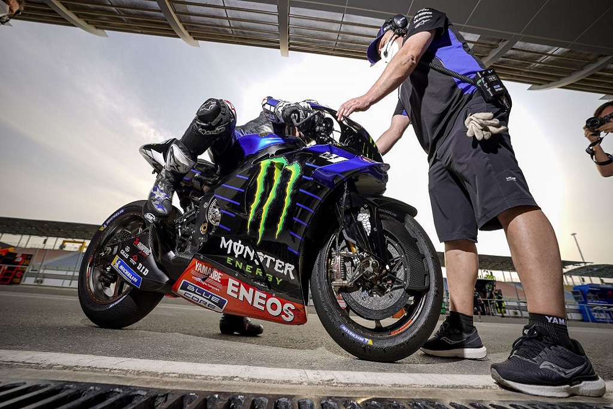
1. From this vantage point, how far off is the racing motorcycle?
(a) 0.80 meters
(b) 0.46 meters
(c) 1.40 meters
c
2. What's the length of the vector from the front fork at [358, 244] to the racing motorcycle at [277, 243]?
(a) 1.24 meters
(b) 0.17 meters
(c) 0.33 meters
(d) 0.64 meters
c
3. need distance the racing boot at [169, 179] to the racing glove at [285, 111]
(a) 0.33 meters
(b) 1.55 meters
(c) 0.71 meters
c
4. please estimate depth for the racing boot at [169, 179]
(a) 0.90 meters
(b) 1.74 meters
b
